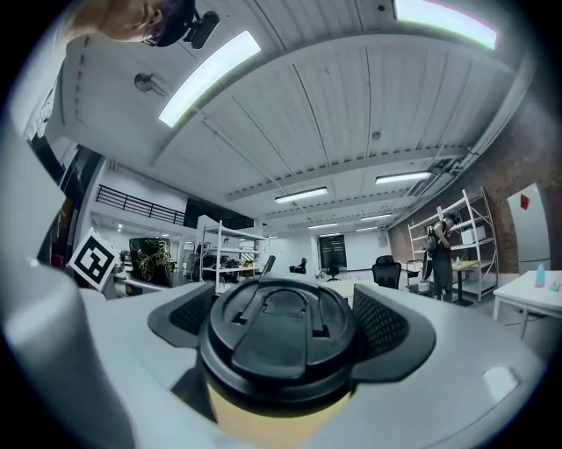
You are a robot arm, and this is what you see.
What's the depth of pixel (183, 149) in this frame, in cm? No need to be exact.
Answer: 158 centimetres.
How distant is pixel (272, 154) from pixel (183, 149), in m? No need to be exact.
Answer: 1.41 metres.
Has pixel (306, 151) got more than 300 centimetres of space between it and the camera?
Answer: No.
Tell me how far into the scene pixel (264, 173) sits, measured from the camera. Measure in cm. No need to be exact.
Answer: 229 centimetres.
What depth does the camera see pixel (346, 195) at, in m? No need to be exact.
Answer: 3.34 metres.
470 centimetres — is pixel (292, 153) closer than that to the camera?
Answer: Yes.
